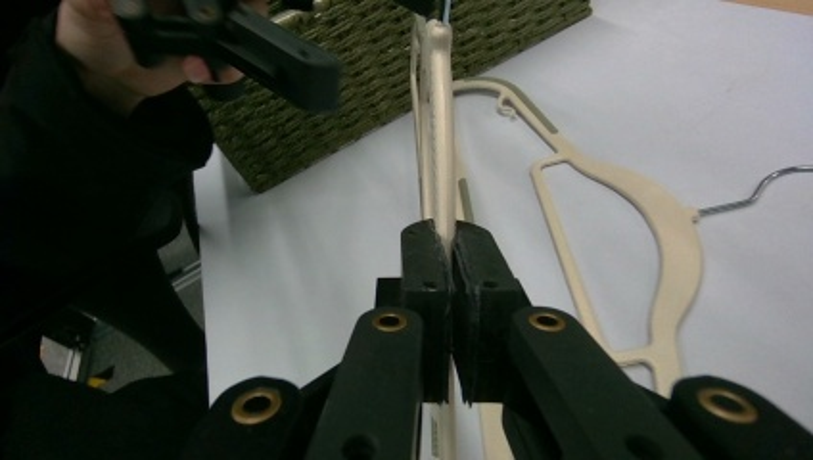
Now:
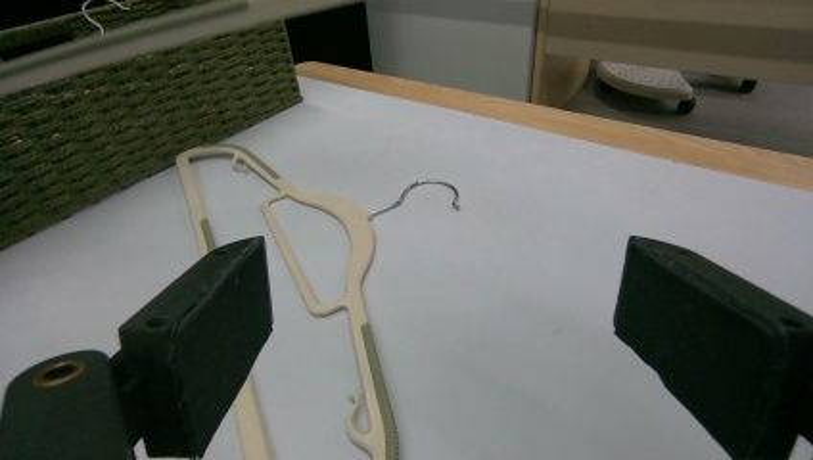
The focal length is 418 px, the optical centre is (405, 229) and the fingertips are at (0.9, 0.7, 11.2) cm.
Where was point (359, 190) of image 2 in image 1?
[678, 168]
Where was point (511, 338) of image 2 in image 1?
out of view
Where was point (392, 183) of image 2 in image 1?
[737, 160]
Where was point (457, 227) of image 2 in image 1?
out of view
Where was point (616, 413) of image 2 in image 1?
out of view
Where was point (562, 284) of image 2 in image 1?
out of view
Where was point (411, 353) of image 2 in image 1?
out of view
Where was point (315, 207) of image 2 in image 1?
[606, 186]
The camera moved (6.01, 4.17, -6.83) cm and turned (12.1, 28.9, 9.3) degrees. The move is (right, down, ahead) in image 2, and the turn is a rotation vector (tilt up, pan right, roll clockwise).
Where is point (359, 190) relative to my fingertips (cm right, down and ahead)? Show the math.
Same point in image 1: (678, 168)
Lens distortion: small
Without the rotation = (678, 168) rotated by (-12.1, -28.9, -9.3) degrees = (430, 240)
Shift in x = 430 − 359 = 71 px
Pixels from centre = 430 − 405 = 25 px
Depth = (focal length × move right − pixels from centre × move ahead) / shift = (418 × 6.01 − 25 × (-6.83)) / 71 = (2512.18 − (-170.75)) / 71 = 2682.93 / 71 = 37.8 cm
Right of the camera = (x − centre x) × depth / focal length = (359 − 405) × 37.8 / 418 = -4.2 cm
Down from the camera = (y − centre y) × depth / focal length = (190 − 229) × 37.8 / 418 = -3.5 cm
Offset = (right, down, depth) − fingertips = (-4.2, -3.5, 37.8) − (0.9, 0.7, 11.2) = (-5.1, -4.2, 26.6) cm
Would the fingertips close on that exact spot? no
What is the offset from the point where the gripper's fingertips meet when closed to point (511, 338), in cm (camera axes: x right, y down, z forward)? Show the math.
Same point in image 1: out of view, so can't triangulate
Estimated depth ≈ 24.2 cm
Right of the camera = (x − centre x) × depth / focal length = (511 − 405) × 24.2 / 418 = 6.1 cm
Down from the camera = (y − centre y) × depth / focal length = (338 − 229) × 24.2 / 418 = 6.3 cm
Offset = (right, down, depth) − fingertips = (6.1, 6.3, 24.2) − (0.9, 0.7, 11.2) = (5.2, 5.6, 13.0) cm
Would the fingertips close on that exact spot? no
